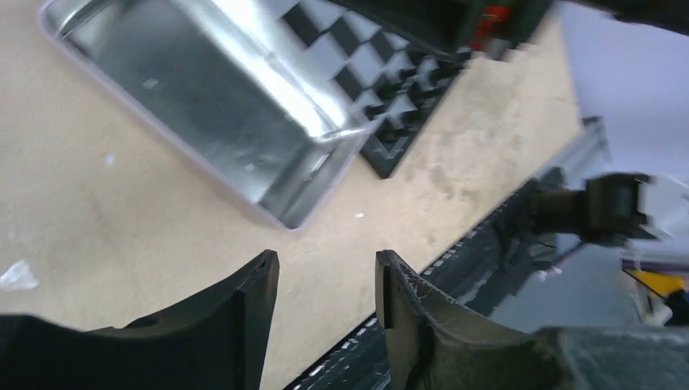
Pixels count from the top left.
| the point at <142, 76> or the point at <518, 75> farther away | the point at <518, 75> |
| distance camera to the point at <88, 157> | 22.5 cm |
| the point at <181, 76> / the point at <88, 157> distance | 8.3 cm |
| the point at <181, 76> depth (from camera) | 25.5 cm |
